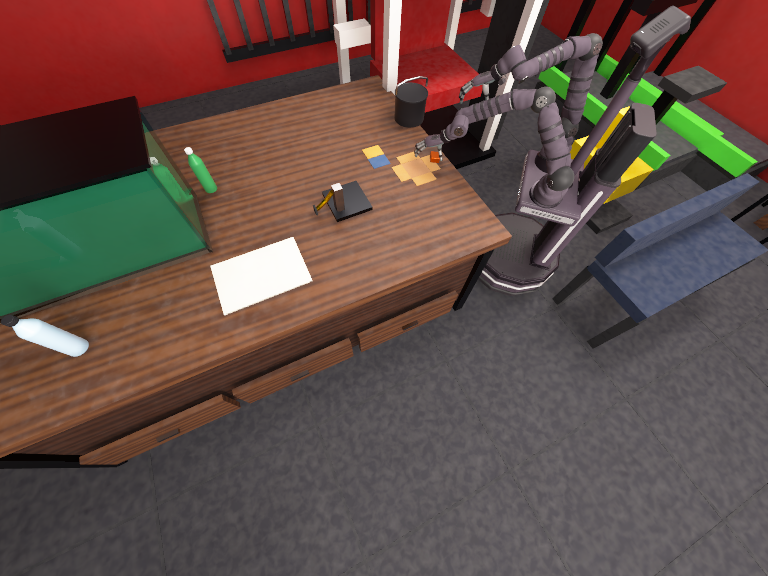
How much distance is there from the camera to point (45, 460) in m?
1.354

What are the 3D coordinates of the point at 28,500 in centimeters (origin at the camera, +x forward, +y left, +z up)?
(170.8, 187.9, -112.3)

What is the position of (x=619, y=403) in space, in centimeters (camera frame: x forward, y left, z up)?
(201.5, -146.8, -72.0)

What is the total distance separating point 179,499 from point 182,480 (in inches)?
3.46

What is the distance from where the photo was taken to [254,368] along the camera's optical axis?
5.299 ft

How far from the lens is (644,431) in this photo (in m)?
1.944

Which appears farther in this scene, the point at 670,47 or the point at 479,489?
the point at 670,47

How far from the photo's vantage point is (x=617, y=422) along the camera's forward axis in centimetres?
196.5

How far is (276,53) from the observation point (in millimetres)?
3459

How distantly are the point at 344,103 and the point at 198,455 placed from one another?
226.1cm

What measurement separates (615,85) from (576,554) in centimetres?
291.0

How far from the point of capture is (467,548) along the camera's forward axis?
165.6 centimetres

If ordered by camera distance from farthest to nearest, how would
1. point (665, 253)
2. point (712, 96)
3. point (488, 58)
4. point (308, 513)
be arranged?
point (712, 96) > point (488, 58) > point (665, 253) > point (308, 513)

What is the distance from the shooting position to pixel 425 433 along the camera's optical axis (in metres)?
1.910

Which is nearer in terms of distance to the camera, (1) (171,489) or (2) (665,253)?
(1) (171,489)

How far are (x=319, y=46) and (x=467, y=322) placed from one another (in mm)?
3464

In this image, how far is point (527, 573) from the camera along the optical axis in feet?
5.296

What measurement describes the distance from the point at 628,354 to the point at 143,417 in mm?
2846

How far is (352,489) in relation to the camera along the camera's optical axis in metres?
1.767

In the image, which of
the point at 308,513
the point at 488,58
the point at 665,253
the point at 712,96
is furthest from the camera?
the point at 712,96

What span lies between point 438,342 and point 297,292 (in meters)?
1.142

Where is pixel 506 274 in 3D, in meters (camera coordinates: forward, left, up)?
(2.152, -0.816, 0.090)

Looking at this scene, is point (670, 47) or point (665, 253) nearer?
point (665, 253)
